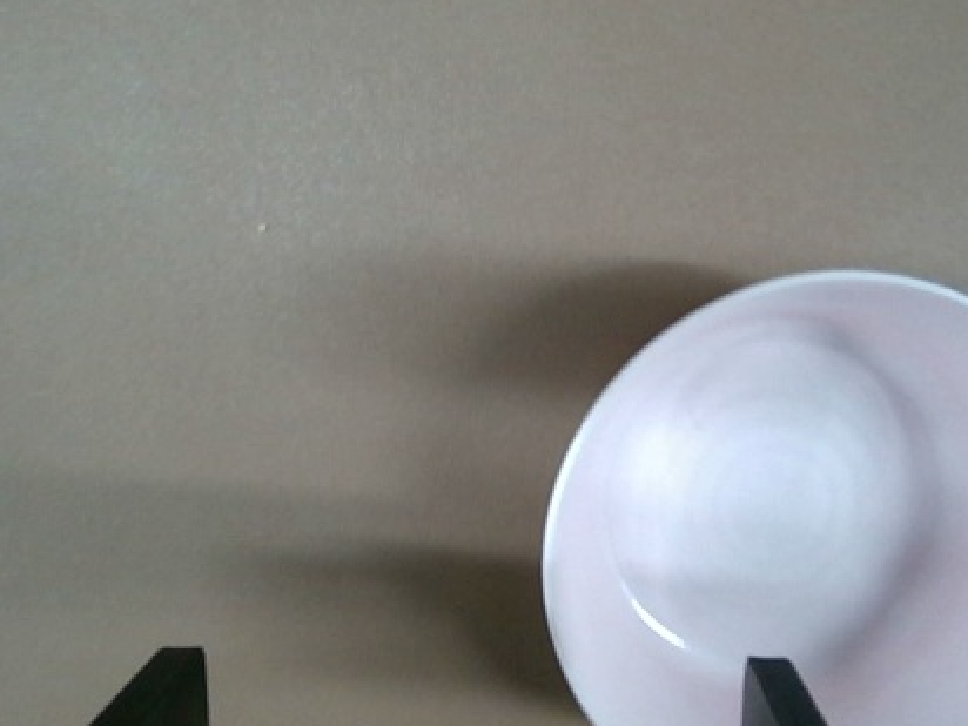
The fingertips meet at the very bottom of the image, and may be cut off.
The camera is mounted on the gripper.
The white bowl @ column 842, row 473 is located four inches from the end effector's fingertips.
